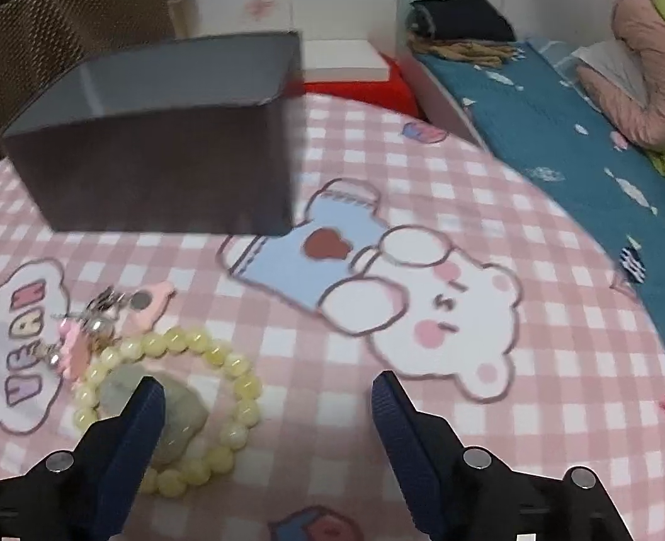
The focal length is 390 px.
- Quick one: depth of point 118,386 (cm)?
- about 12.5 centimeters
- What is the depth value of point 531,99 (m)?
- about 0.952 meters
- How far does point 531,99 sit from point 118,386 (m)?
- about 1.194 meters
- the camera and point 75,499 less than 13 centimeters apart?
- yes
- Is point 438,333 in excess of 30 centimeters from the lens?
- no
